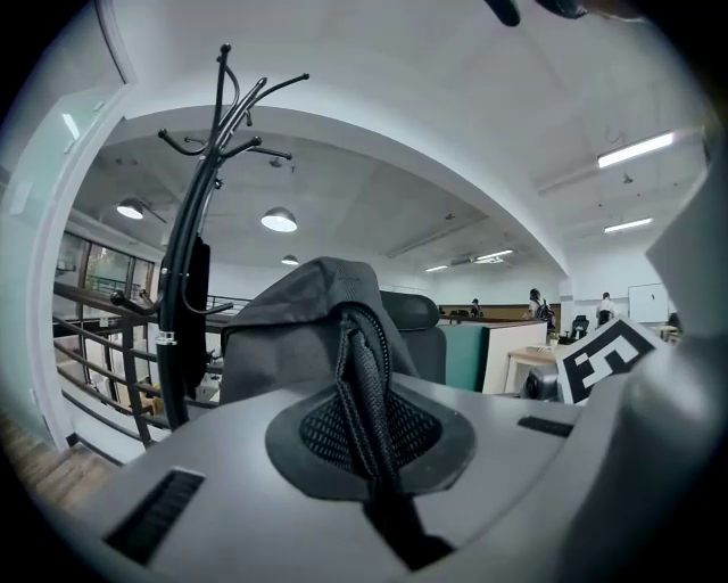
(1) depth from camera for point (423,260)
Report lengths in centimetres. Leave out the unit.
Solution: 634.7
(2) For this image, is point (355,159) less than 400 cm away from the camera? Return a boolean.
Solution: True
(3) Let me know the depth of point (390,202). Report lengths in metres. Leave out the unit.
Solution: 3.606
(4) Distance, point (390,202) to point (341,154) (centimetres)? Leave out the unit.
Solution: 157.7
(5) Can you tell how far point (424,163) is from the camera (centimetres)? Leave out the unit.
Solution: 105.5
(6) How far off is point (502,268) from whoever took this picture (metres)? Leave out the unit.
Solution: 4.646
